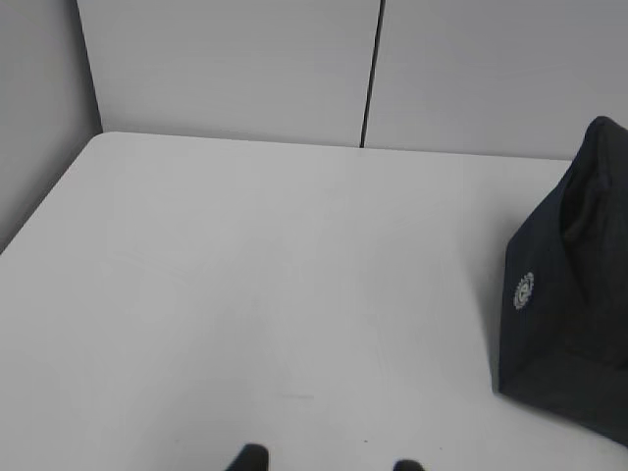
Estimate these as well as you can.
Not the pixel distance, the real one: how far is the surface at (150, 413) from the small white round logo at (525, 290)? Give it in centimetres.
28.3
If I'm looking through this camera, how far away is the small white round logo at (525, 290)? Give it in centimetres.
36.1
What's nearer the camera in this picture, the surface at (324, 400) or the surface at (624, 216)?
surface at (624, 216)
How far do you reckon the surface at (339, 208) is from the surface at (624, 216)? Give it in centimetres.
27.1
